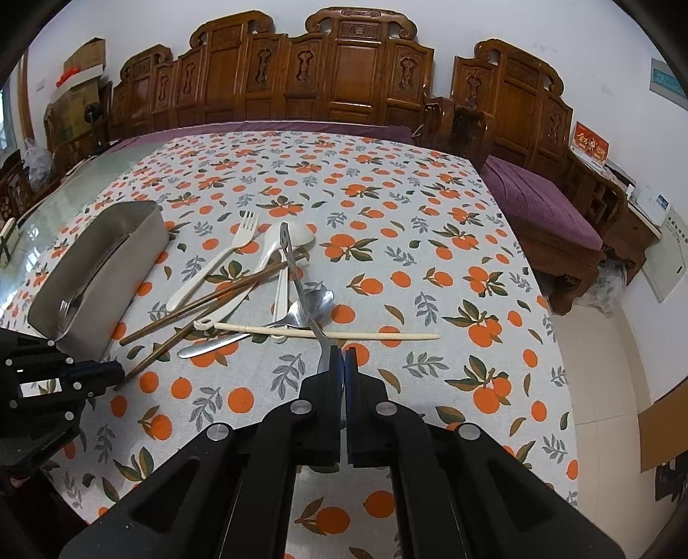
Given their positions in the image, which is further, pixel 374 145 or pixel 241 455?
pixel 374 145

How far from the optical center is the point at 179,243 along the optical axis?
0.284 m

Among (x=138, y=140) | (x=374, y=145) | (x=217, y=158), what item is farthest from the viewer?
(x=138, y=140)

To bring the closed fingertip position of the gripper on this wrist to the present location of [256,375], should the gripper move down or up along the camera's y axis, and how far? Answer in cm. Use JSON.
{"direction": "down", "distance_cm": 3.0}

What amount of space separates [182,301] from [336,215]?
0.704 ft

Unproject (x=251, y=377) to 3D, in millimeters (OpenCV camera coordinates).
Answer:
(-70, 67, 189)

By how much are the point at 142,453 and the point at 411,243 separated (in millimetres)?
349

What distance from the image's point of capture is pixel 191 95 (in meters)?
1.021

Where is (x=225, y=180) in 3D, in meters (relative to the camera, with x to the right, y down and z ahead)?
(-0.198, -0.186, 0.393)

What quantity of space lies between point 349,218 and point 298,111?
3.557 ft

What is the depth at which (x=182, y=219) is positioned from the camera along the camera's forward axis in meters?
0.316

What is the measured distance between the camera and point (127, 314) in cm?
21.0

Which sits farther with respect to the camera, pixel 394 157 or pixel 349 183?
pixel 394 157

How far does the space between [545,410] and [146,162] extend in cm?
87.8

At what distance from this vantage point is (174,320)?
0.702 ft

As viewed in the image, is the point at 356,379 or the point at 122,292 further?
the point at 122,292

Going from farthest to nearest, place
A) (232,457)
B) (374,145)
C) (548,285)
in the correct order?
(548,285)
(374,145)
(232,457)

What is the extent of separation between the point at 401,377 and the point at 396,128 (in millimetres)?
1152

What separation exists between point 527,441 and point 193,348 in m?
0.301

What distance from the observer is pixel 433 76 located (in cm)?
89.3

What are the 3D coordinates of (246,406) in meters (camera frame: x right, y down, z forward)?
(-0.071, 0.086, 0.174)

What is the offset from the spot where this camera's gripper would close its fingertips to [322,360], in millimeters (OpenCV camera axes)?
(-17, 19, 73)

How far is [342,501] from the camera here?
135 mm

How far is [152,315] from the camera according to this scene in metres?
0.214

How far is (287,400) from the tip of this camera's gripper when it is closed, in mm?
79

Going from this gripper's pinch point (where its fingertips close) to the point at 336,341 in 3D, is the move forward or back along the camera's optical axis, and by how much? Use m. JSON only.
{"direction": "forward", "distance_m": 0.088}

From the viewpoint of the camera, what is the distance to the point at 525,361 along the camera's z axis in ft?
0.693
